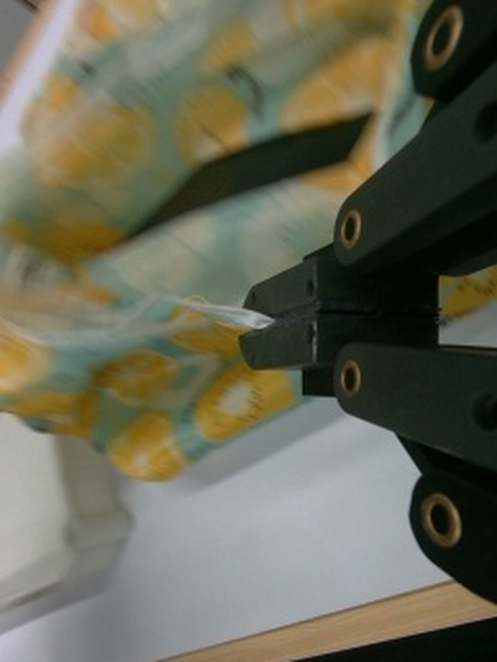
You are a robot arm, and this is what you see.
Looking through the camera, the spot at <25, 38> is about 19 inches away.
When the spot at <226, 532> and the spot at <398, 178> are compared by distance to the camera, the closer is the spot at <398, 178>.
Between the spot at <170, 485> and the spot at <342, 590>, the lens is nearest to the spot at <342, 590>.
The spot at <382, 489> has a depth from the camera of 7 inches.
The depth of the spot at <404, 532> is 7 inches.
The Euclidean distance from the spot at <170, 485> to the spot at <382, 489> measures 5 inches.
